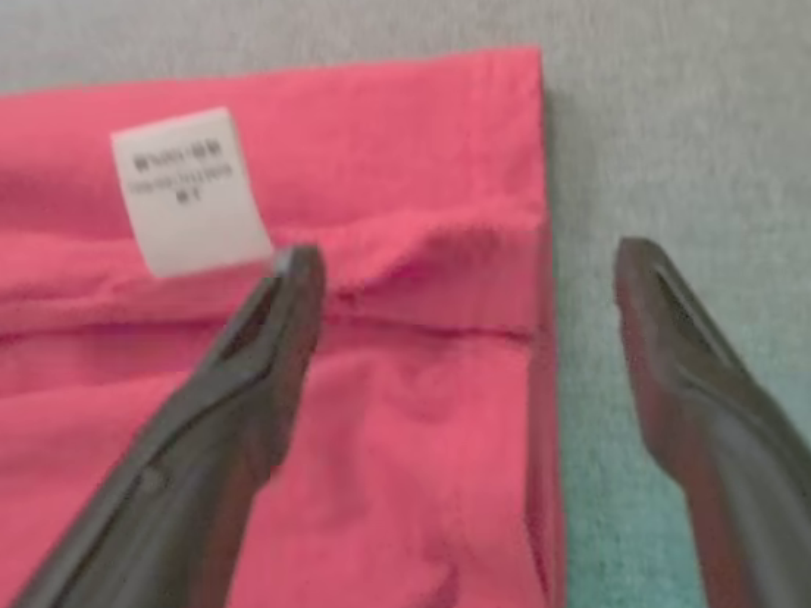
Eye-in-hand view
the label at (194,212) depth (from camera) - 0.14 m.
